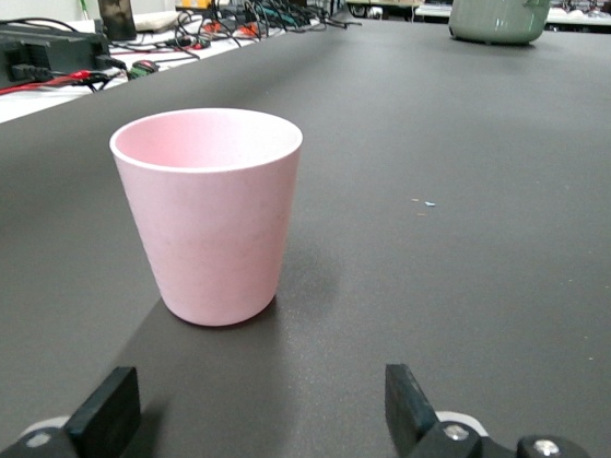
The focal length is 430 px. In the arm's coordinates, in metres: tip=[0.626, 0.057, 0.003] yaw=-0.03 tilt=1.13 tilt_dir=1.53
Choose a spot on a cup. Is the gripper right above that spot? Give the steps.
Cup: pixel (208, 175)
Where the gripper would land: (264, 394)
Gap right in the image: about -0.018 m
Gap up in the image: about 0.022 m
Image right, in the arm's axes = (cos(yaw), sin(yaw)) = (cos(-0.03), sin(-0.03)) = (1.000, -0.030)
Image up, in the arm's axes = (-sin(yaw), cos(yaw)) = (0.030, 1.000)
Move = gap right * image right + gap up * image up = -0.018 * (1.000, -0.030) + 0.022 * (0.030, 1.000) = (-0.017, 0.023) m
New position = tip + move = (0.626, 0.057) + (-0.017, 0.023) = (0.609, 0.080) m
Length of the move = sqrt((-0.017)^2 + 0.023^2) = 0.029 m
Lined up (within 0.02 m)? 0.029 >= 0.02, so no
